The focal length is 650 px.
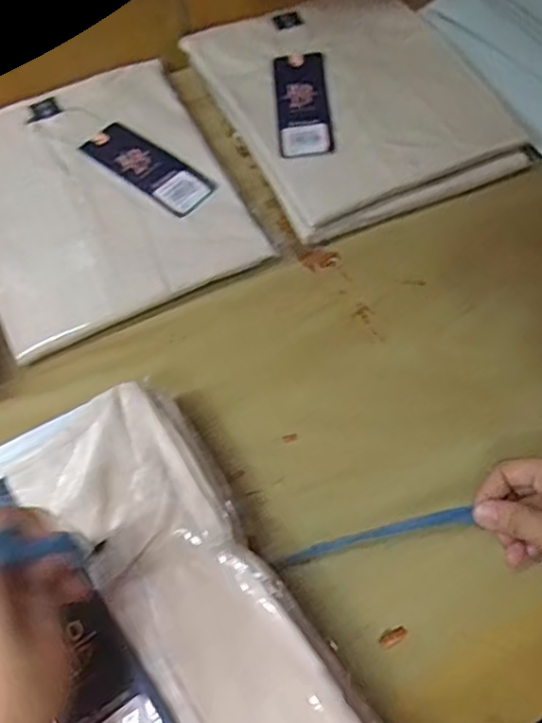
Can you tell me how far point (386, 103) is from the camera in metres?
0.543

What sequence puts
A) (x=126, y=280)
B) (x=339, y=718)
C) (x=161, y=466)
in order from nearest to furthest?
(x=339, y=718) < (x=161, y=466) < (x=126, y=280)

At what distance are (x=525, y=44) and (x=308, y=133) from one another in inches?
9.59

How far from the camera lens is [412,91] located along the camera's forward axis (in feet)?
1.799

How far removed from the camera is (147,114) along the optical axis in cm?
58.0

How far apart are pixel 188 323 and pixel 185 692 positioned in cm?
26.5

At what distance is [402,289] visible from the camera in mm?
514

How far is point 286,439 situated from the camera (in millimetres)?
450

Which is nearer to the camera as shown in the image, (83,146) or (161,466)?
(161,466)

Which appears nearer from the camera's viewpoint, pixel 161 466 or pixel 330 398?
pixel 161 466

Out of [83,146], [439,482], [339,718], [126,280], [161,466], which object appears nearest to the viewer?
[339,718]

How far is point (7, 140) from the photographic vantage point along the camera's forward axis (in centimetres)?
56.2

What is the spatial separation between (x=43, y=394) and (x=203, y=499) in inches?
6.91

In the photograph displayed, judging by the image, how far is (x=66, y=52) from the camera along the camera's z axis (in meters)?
0.610

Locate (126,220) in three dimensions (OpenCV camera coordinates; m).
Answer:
(-0.113, -0.110, 0.512)

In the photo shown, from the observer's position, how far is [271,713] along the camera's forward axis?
0.297m

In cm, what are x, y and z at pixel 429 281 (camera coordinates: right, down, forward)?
(12.6, -6.3, 51.5)

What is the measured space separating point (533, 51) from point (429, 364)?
33.4cm

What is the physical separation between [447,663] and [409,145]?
1.254ft

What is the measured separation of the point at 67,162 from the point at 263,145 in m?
0.163

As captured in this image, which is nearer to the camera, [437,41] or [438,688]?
[438,688]

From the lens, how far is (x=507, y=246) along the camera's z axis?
0.532m

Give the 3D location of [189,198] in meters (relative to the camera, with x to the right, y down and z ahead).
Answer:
(-0.065, -0.129, 0.522)
